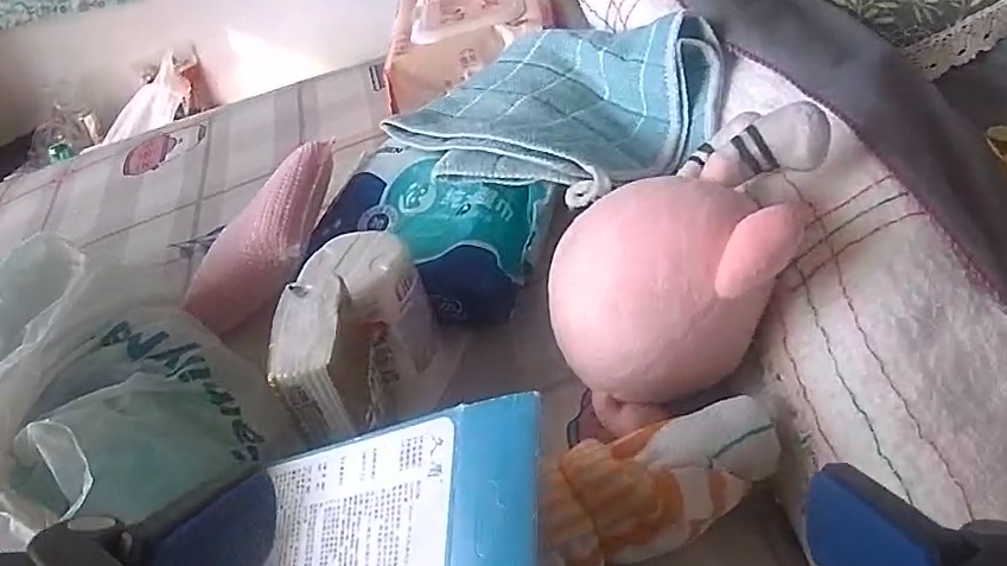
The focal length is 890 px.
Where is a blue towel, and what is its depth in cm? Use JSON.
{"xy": [587, 112], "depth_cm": 44.8}
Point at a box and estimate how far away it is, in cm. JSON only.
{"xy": [450, 26], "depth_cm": 57.3}
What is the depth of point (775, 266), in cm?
27.4
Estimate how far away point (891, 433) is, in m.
0.246
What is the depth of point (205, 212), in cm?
57.0
